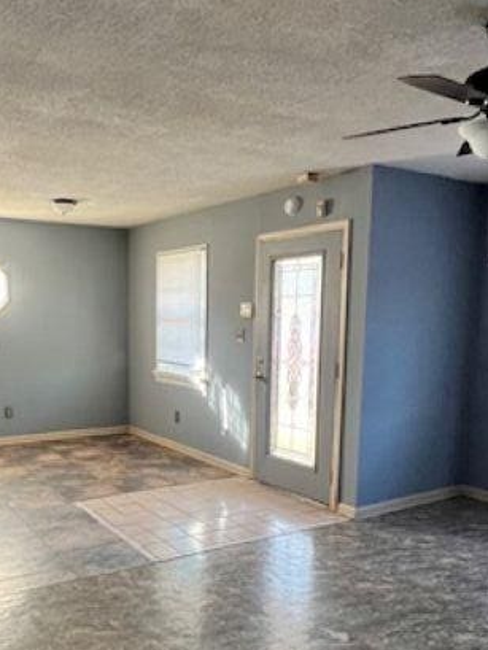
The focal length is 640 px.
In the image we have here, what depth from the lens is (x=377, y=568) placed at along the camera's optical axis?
3.75 metres

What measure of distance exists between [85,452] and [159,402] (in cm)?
101

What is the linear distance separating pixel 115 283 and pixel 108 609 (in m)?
4.90

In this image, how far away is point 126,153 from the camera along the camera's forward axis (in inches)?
163

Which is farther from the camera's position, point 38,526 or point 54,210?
point 54,210

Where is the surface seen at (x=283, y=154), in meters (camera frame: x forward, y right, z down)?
(4.30, 0.22, -1.05)

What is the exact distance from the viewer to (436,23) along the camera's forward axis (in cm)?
242

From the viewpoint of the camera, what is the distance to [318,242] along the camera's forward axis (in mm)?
5061

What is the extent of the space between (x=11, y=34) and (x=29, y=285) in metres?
4.79

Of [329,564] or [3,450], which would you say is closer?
[329,564]

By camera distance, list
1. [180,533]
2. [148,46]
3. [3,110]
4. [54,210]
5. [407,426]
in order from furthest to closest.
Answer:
[54,210]
[407,426]
[180,533]
[3,110]
[148,46]

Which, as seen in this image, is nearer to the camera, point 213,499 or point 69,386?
point 213,499

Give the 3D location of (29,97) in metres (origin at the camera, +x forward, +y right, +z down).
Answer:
(3.03, -1.01, -1.04)

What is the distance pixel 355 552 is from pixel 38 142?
10.3ft

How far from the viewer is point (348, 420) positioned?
4750 mm

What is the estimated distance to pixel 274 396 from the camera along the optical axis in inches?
215

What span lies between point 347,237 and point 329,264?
0.26m

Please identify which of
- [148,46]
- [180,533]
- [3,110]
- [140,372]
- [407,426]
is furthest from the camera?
[140,372]

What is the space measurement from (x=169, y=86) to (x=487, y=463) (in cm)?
390

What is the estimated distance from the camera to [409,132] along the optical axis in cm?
376

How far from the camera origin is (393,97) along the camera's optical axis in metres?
3.21

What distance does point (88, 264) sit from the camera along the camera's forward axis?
727cm

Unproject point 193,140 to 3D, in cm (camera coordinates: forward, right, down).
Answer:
(388, -32, -105)
